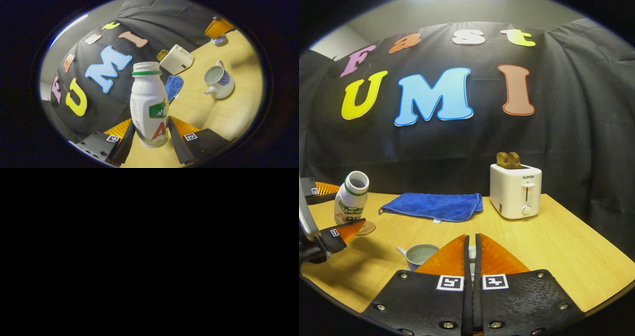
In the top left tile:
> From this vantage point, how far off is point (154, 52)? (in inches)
23.0
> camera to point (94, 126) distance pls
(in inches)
17.7
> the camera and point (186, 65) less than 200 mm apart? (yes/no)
No
